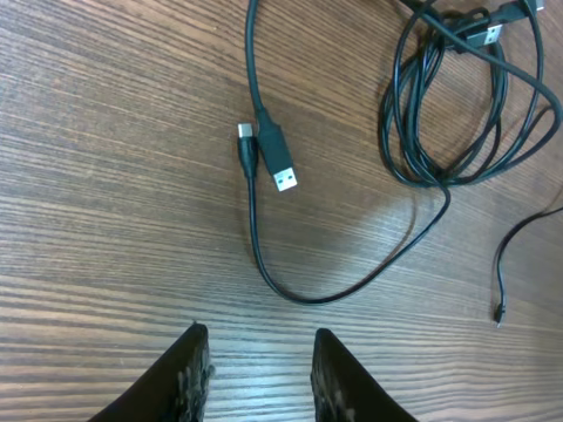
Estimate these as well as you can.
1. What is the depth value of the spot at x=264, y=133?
20.4 centimetres
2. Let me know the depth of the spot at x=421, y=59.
24.4 centimetres
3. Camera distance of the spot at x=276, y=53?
20.1 centimetres
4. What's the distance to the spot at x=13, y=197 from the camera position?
15.8 centimetres
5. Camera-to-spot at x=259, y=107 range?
20.2 centimetres
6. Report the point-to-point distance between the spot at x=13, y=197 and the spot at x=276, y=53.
14.3 centimetres
